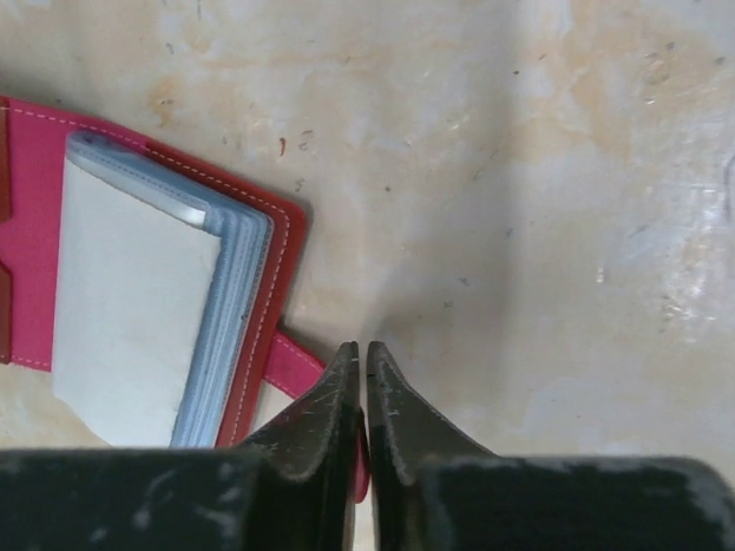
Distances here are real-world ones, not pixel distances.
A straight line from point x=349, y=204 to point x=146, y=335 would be 7.7 centimetres long.
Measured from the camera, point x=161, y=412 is 17.0 centimetres away.
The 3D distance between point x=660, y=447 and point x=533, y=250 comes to 6.6 centimetres.
